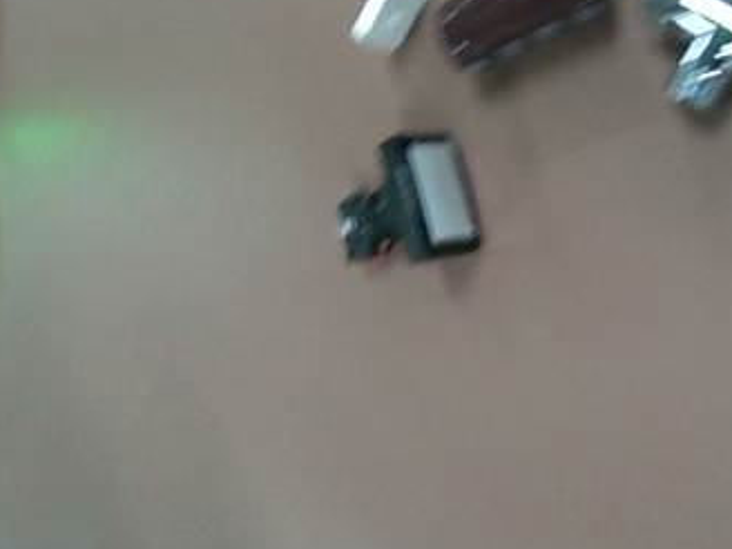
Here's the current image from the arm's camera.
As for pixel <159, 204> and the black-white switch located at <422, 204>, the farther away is pixel <159, 204>.
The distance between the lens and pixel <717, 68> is 28 cm.
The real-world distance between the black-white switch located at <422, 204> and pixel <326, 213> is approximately 8 cm.
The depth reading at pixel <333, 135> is 41 cm.
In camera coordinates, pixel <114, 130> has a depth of 50 cm.
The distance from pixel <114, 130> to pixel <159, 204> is 5 cm.
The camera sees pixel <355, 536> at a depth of 42 cm.
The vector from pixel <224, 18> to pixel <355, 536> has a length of 26 cm.
